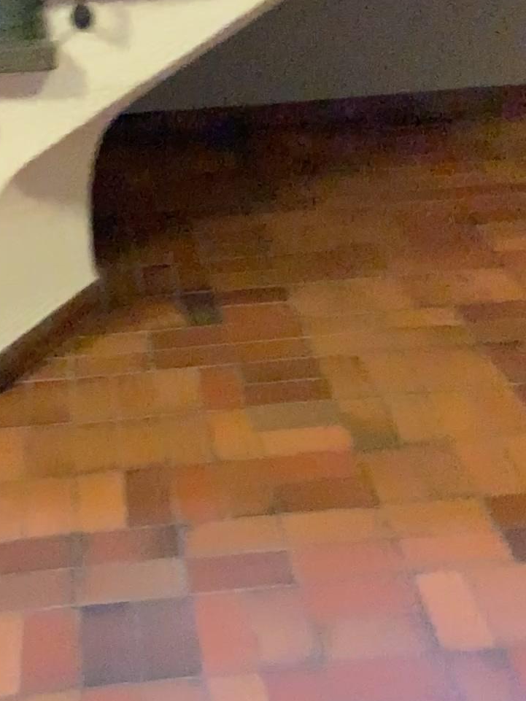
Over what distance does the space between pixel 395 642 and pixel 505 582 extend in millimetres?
266

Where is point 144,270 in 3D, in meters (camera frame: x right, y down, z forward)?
(-0.34, -0.23, 3.29)

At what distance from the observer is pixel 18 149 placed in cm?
248

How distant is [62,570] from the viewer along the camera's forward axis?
7.10ft

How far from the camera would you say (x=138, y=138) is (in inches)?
166

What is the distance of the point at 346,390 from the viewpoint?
2.72m

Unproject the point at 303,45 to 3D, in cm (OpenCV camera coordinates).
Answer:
(14, -110, 423)

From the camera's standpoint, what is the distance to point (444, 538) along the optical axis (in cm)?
225

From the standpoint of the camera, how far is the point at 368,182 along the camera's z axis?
152 inches

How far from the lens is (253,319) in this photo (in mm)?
3035

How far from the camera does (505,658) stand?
1.97 metres

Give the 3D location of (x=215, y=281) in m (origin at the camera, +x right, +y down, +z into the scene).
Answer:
(-0.13, -0.19, 3.23)

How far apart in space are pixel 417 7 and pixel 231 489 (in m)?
2.49

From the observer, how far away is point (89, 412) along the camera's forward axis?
8.67 feet
